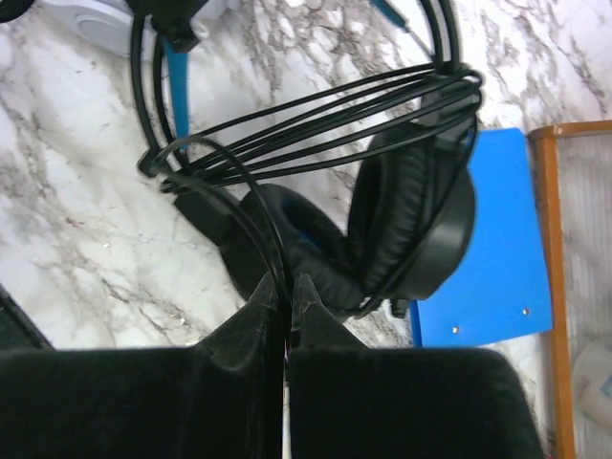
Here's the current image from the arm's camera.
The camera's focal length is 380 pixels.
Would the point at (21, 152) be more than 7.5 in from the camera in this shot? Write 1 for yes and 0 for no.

1

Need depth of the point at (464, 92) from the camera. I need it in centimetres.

18.9 cm.

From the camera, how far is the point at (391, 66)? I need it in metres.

Its depth is about 0.382 m.

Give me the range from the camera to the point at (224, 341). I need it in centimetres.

Approximately 8.0 cm.

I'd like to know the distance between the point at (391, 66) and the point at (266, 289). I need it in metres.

approx 0.337 m

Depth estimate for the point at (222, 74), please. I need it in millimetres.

Looks like 345 mm.

